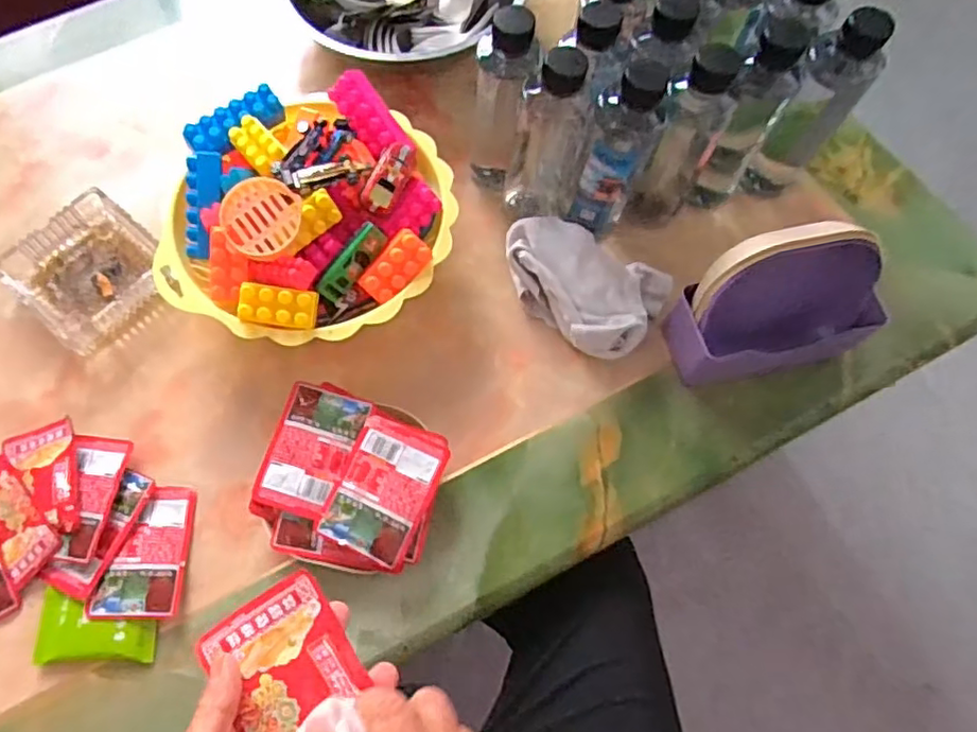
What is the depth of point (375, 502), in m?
0.491
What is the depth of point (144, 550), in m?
0.508
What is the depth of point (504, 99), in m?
0.553
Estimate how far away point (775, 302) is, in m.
0.462
